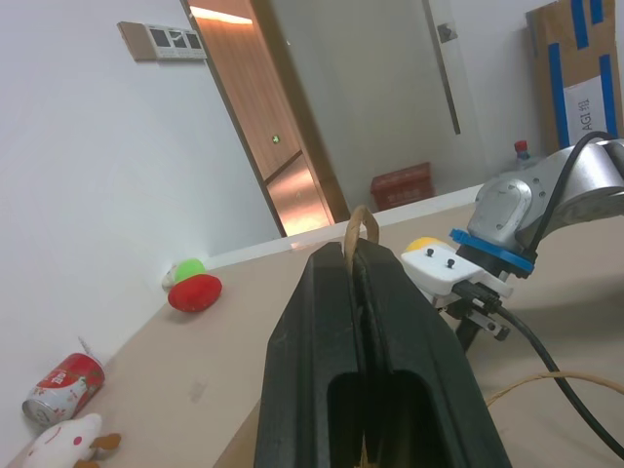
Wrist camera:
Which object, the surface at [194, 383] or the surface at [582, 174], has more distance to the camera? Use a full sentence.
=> Of the surface at [194, 383] and the surface at [582, 174], the one farther from the camera is the surface at [194, 383].
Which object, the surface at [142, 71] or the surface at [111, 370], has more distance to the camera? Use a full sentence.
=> Of the surface at [142, 71] and the surface at [111, 370], the one farther from the camera is the surface at [142, 71].
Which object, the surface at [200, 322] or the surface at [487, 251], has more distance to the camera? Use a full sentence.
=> Of the surface at [200, 322] and the surface at [487, 251], the one farther from the camera is the surface at [200, 322].
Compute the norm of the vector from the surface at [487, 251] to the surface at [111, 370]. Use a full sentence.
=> The straight-line distance between the surface at [487, 251] and the surface at [111, 370] is 59 centimeters.
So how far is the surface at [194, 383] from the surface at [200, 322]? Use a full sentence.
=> Measured in 3D, the distance from the surface at [194, 383] to the surface at [200, 322] is 17 centimeters.
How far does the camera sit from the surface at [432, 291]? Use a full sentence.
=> From the look of it, the surface at [432, 291] is 30 centimeters from the camera.
